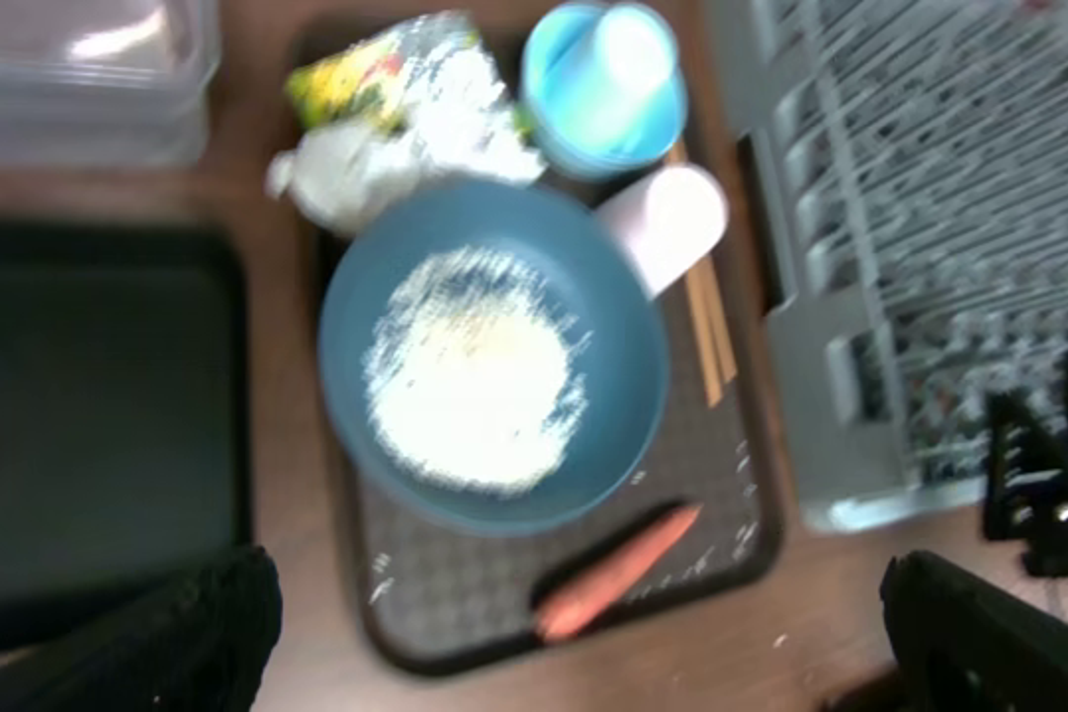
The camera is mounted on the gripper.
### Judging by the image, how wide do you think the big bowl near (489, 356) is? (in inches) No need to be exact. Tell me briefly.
8 inches or so.

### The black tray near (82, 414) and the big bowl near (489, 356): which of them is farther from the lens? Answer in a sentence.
The big bowl is the farther one.

